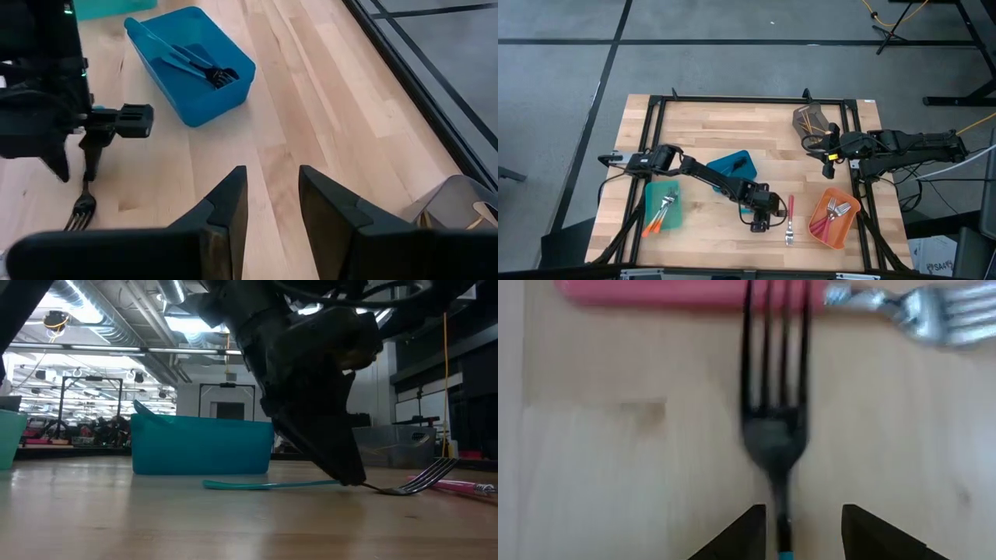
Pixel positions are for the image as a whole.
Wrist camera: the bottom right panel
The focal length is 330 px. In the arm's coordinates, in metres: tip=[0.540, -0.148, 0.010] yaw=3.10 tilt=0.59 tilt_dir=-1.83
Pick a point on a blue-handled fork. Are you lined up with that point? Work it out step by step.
Blue-handled fork: pixel (781, 466)
Spot straight below the gripper: (797, 518)
Error right in the image ≈ -0.006 m
Error up in the image ≈ 0.019 m
Image right, in the arm's axes = (cos(yaw), sin(yaw)) = (cos(3.10), sin(3.10)) = (-0.999, 0.042)
Image up, in the arm's axes = (-sin(yaw), cos(yaw)) = (-0.042, -0.999)
Move = error right × image right + error up × image up = -0.006 × (-0.999, 0.042) + 0.019 × (-0.042, -0.999) = (0.005, -0.019) m
Target = tip + move = (0.540, -0.148) + (0.005, -0.019) = (0.545, -0.167) m
Distance to move = √(0.005² + (-0.019)²) = 0.01965 m
Lined up (within 0.02 m)? 0.01965 < 0.02, so yes
